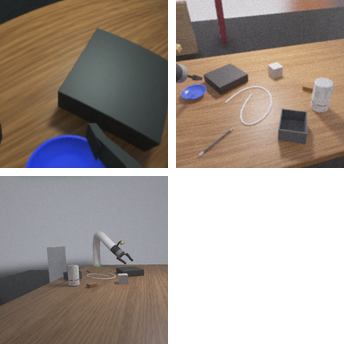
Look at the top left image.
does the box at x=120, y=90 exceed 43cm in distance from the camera nope
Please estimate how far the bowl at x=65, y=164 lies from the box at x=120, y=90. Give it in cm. roughly 11.9cm
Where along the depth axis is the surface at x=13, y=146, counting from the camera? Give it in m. roughly 0.190m
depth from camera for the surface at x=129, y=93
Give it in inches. roughly 8.4in
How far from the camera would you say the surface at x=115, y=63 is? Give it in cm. roughly 24.1cm
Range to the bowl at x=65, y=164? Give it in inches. roughly 7.3in
